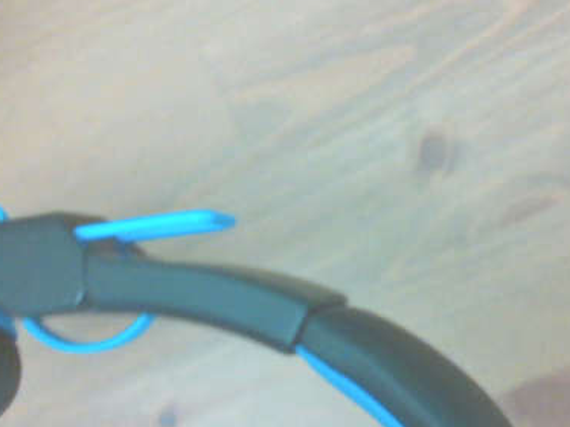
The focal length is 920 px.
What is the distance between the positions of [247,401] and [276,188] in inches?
2.49

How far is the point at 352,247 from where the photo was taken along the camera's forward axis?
0.267 m

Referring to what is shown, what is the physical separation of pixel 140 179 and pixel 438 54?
0.312ft

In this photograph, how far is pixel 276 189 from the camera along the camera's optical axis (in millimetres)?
273

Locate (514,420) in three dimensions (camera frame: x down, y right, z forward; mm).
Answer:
(58, 65, 256)

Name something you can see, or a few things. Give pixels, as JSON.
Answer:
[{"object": "headband", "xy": [424, 407]}]

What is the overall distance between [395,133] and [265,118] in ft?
0.126

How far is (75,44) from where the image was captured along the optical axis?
0.941 feet

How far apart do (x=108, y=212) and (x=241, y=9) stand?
0.072m

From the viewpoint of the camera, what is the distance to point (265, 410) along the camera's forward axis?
0.872ft

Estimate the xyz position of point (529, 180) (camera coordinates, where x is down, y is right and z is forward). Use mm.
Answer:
(-9, 70, 262)

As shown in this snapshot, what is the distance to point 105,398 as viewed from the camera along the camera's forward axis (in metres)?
0.273

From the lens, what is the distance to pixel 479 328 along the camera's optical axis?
26.0 cm

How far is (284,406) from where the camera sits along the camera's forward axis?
26.5 centimetres

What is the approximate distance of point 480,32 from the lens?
26.9 centimetres
